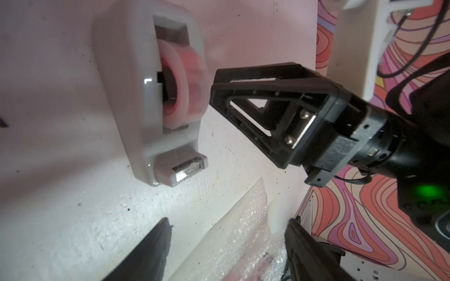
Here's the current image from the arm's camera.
To head to the tape roll, should the bubble wrap at pixel (236, 242) move down or up in the image? up
fingertips past the bubble wrap at pixel (236, 242) after moving the gripper 20 cm forward? Return a boolean. true
How should the gripper move sideways to get away from the bubble wrap at pixel (236, 242): to the left or to the right? left
Sideways direction to move the gripper toward the tape roll? left
Relative to the camera, is the tape roll closer or farther than the bubble wrap at pixel (236, 242)? closer
